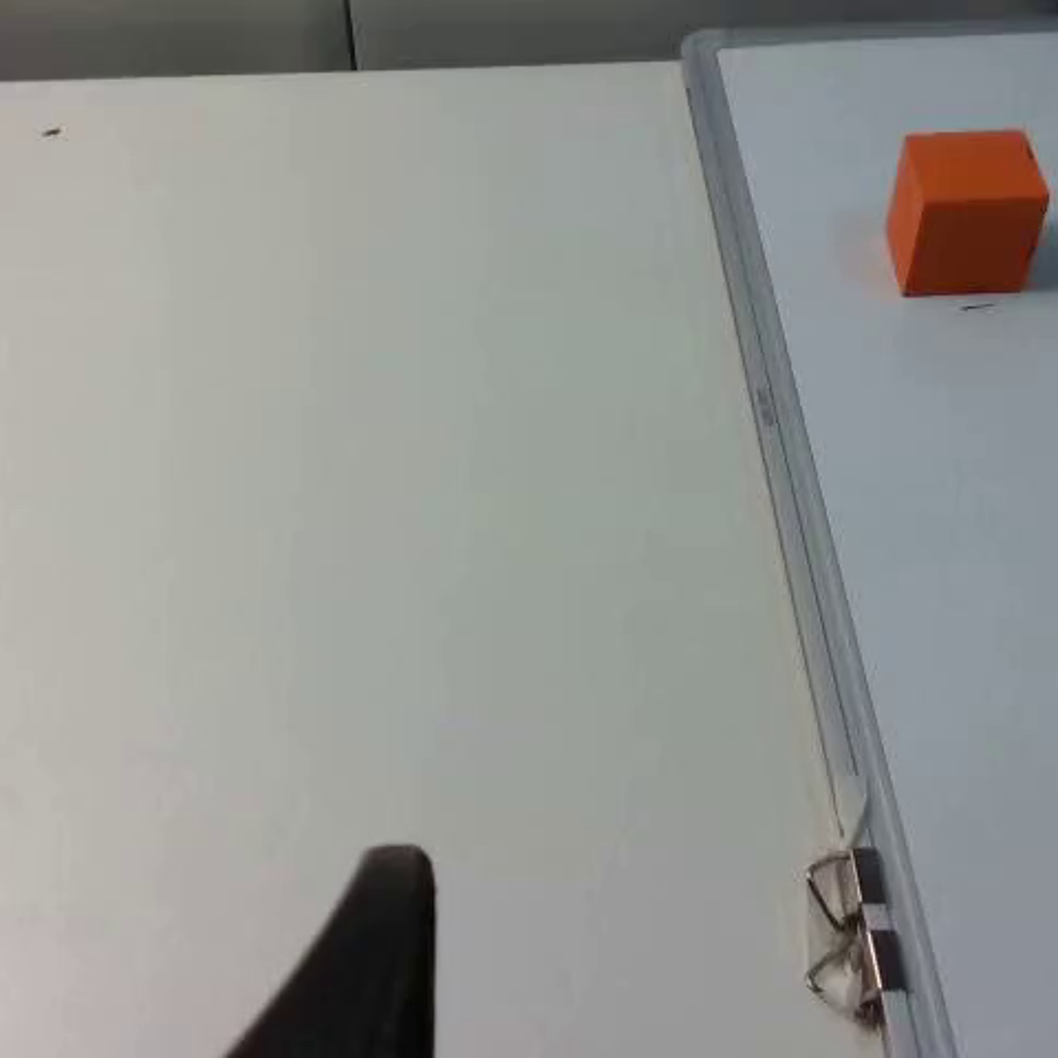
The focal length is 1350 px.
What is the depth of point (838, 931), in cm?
40.3
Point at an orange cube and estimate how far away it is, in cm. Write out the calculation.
Position in the image: (964, 210)
Edges: (964, 130), (970, 293)
Size in pixels = √((970 − 964)² + (293 − 130)²) = 163 px
True size ≈ 6.7 cm
Depth = focal length × true size / size in pixels = 1350 × 6.7 / 163 = 55.5 cm
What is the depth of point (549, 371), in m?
0.572
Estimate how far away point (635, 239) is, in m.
0.629
